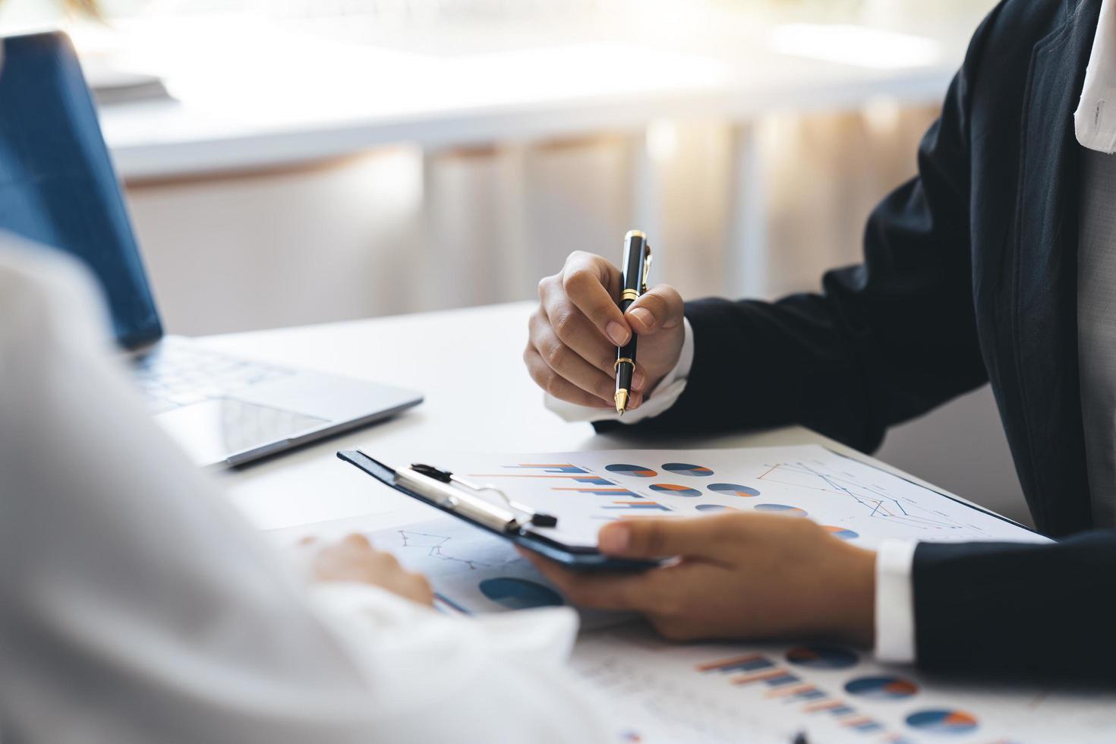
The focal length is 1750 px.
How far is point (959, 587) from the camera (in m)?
0.765
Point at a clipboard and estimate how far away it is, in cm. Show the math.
Pixel: (489, 512)
Edges: (342, 449), (657, 565)
Size in the image = √((657 − 342)² + (565 − 449)²) = 336 px
Physical size ≈ 15.5 cm
Depth = focal length × physical size / size in the image = 1750 × 15.5 / 336 = 80.7 cm
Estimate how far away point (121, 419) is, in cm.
61.2
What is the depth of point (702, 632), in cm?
76.8
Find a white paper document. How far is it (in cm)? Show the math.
Pixel: (726, 490)
Edges: (374, 456), (1044, 540)
Size in the image = √((1044 − 374)² + (540 − 456)²) = 675 px
Physical size ≈ 34.1 cm
Depth = focal length × physical size / size in the image = 1750 × 34.1 / 675 = 88.4 cm
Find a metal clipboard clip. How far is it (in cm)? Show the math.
Pixel: (470, 499)
Edges: (395, 471), (555, 525)
Size in the image = √((555 − 395)² + (525 − 471)²) = 169 px
Physical size ≈ 7.9 cm
Depth = focal length × physical size / size in the image = 1750 × 7.9 / 169 = 81.8 cm
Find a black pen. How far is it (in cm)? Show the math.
Pixel: (627, 297)
Edges: (621, 415), (636, 230)
Size in the image = √((636 − 621)² + (415 − 230)²) = 186 px
Physical size ≈ 10.9 cm
Depth = focal length × physical size / size in the image = 1750 × 10.9 / 186 = 102.6 cm
